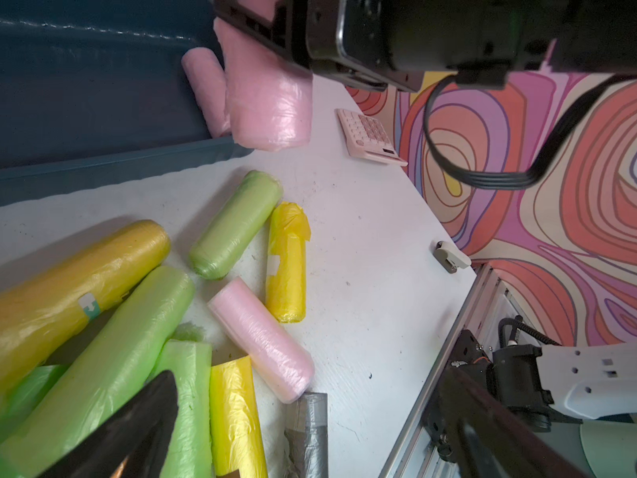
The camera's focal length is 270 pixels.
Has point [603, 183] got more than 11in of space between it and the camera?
yes
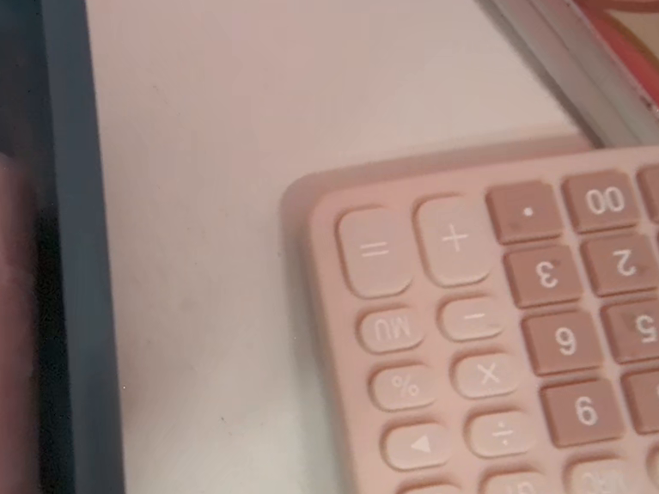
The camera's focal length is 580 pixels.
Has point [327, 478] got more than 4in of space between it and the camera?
yes
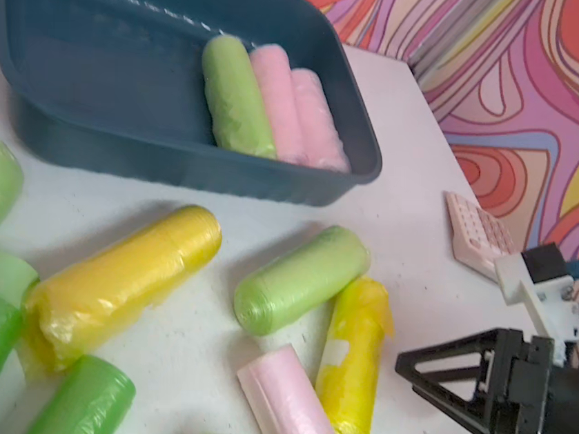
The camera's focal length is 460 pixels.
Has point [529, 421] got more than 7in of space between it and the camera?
yes
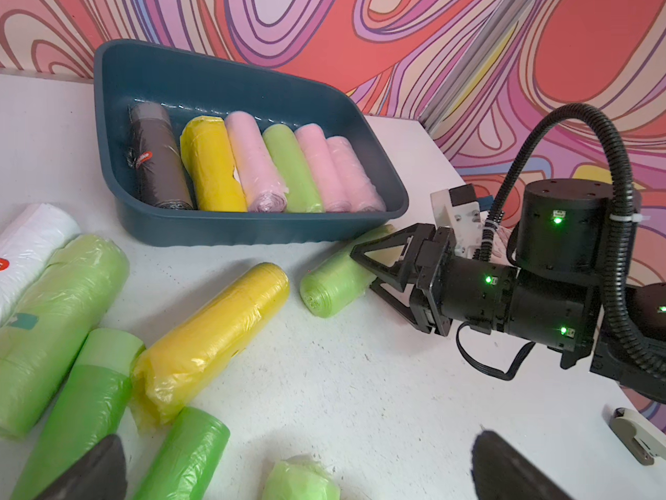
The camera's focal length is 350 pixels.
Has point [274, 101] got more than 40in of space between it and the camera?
no
